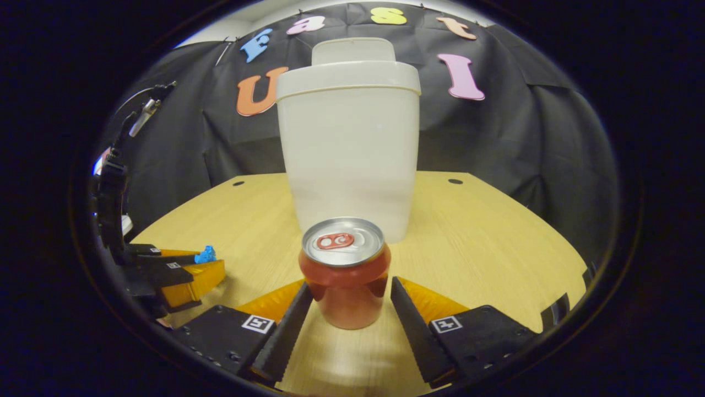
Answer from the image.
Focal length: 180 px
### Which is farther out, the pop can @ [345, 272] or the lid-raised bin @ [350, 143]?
lid-raised bin

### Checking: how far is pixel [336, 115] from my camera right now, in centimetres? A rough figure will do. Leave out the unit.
18

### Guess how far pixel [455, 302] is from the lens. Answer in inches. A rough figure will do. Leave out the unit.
4

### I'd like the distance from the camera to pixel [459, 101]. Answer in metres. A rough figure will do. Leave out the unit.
0.49

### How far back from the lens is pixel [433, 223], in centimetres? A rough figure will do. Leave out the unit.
31

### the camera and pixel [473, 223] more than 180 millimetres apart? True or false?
true

